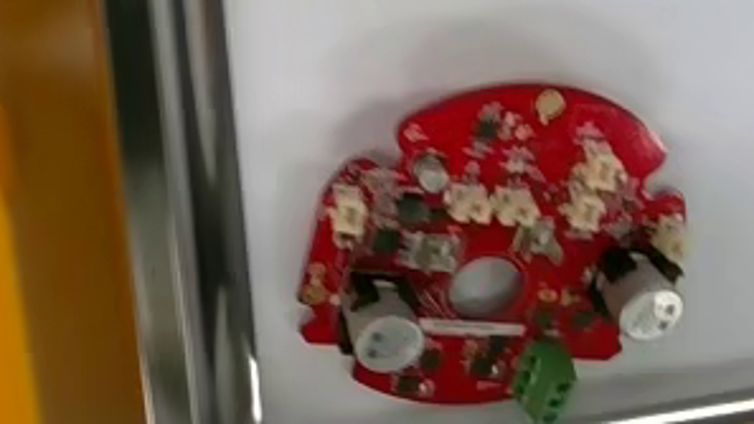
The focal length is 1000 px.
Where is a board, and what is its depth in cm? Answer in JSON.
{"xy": [496, 242], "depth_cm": 23.5}
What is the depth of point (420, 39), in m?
0.226
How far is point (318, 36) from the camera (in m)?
0.222
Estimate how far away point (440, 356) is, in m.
0.251
